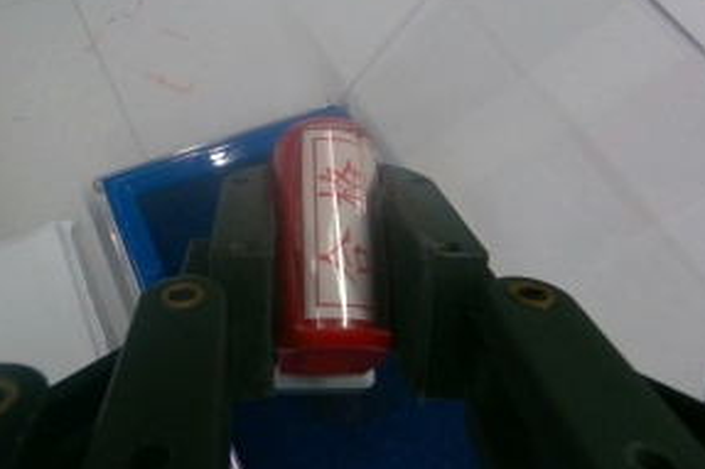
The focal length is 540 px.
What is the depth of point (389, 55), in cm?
19.8
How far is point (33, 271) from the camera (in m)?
0.155
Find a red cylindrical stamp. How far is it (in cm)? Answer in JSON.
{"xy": [330, 332], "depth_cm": 8.0}
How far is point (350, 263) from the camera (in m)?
0.084
